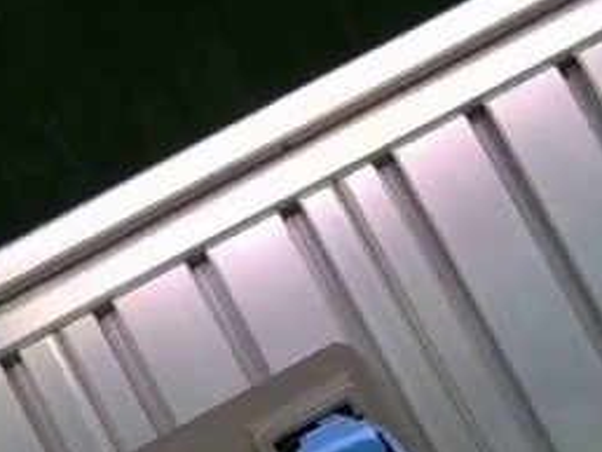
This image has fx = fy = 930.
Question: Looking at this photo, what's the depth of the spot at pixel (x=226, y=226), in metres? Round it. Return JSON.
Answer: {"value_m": 0.35}

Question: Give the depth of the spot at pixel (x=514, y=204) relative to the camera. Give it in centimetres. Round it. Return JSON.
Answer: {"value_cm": 35}

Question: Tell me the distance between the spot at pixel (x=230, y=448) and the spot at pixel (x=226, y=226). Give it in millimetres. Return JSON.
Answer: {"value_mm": 83}

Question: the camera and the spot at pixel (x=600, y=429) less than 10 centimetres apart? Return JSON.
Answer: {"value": false}

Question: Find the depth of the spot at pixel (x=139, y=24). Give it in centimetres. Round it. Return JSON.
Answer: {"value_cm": 118}

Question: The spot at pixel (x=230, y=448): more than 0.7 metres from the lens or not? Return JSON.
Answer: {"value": false}

